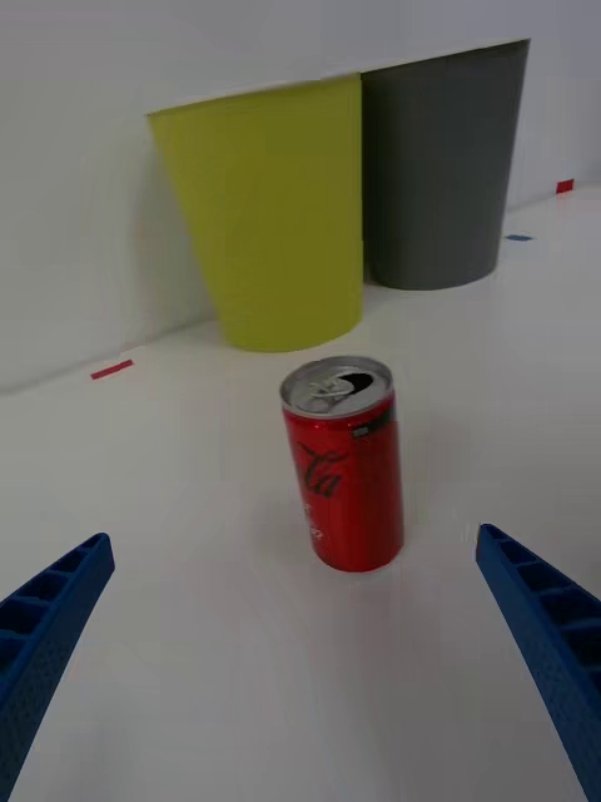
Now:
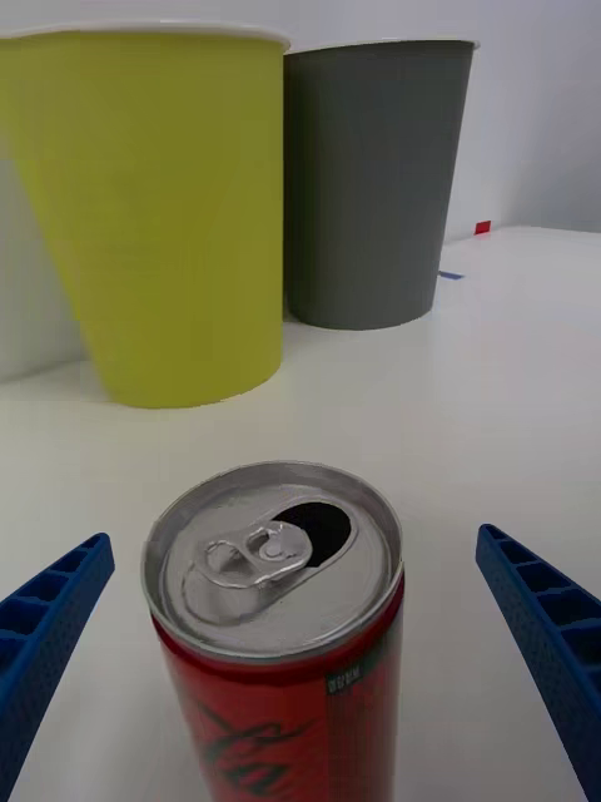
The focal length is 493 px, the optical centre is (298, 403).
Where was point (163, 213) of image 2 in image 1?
[274, 211]
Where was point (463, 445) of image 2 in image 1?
[492, 374]
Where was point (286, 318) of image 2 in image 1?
[368, 283]
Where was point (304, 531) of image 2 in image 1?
[350, 382]
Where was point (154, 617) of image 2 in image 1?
[286, 408]
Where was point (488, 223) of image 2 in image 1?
[571, 181]
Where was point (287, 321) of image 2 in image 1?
[369, 285]
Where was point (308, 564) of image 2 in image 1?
[351, 393]
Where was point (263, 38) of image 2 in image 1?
[344, 79]
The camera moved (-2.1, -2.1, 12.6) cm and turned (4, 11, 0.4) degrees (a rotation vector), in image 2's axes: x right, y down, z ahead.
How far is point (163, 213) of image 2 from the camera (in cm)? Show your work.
Same point in image 1: (274, 211)
Lens distortion: small
Corrected for the turn = (274, 211) rotated by (-4, -11, -0.4) degrees = (178, 245)
Shift in y = 245 - 213 = 32 px
Pixels from centre = 245 - 403 = -158 px
Depth = (focal length · move down - pixels from centre · move ahead) / shift = (493 · (-2.1) - (-158) · 12.6) / 32 = (-1035.3 - (-1990.8)) / 32 = 955.5 / 32 = 29.9 cm
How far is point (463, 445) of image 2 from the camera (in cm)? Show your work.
Same point in image 1: (492, 374)
Lens distortion: small
Corrected for the turn = (492, 374) rotated by (-4, -11, -0.4) degrees = (389, 408)
Shift in x = 389 - 463 = -74 px
Pixels from centre = 389 - 298 = 91 px
Depth = (focal length · move right - pixels from centre · move ahead) / shift = (493 · (-2.1) - 91 · 12.6) / (-74) = (-1035.3 - 1146.6) / (-74) = -2181.9 / (-74) = 29.5 cm
